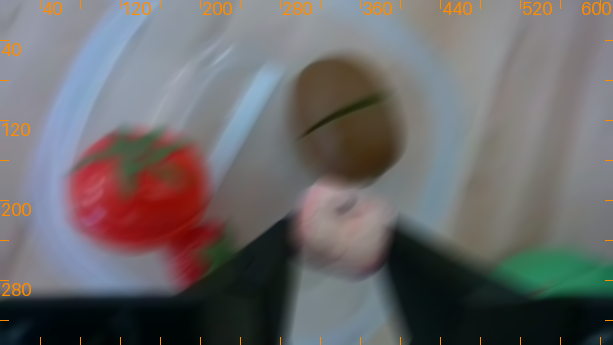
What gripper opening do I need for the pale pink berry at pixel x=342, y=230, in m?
roughly 0.028m
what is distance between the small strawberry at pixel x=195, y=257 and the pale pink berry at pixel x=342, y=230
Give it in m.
~0.098m
